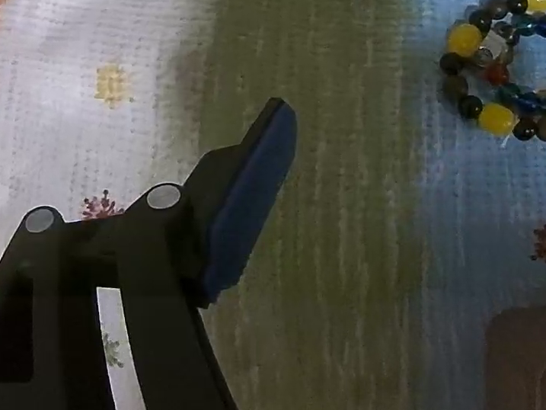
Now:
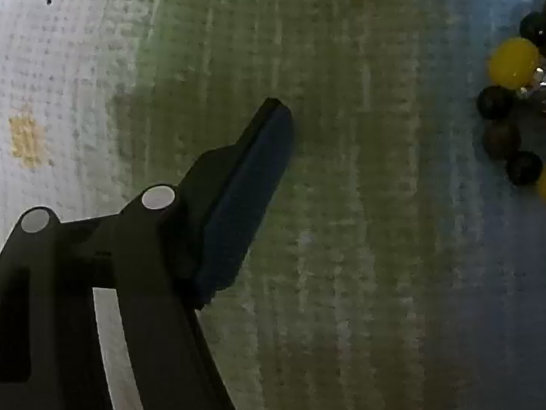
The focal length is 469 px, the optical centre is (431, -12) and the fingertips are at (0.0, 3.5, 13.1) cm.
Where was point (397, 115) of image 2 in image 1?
[389, 68]
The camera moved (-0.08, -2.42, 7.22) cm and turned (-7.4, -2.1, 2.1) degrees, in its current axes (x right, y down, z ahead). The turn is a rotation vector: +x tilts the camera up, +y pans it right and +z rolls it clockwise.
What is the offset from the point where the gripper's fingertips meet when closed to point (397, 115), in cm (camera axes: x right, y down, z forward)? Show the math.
Same point in image 1: (389, 68)
Lens distortion: small
With the camera's turn undone = (389, 68) rotated by (7.4, 2.1, -2.1) degrees = (409, 8)
Shift in y = 8 − 115 = -107 px
Pixels from centre = 8 − (-12) = 20 px
Depth = (focal length × move down − pixels from centre × move ahead) / shift = (469 × (-2.42) − 20 × 7.22) / (-107) = (-1134.98 − 144.4) / (-107) = -1279.38 / (-107) = 12.0 cm
Right of the camera = (x − centre x) × depth / focal length = (397 − 431) × 12.0 / 469 = -0.9 cm
Down from the camera = (y − centre y) × depth / focal length = (115 − (-12)) × 12.0 / 469 = 3.2 cm
From the fingertips = (right, down, depth) − fingertips = (-0.9, 3.2, 12.0) − (0.0, 3.5, 13.1) = (-0.9, -0.3, -1.1) cm
Between the fingers? yes
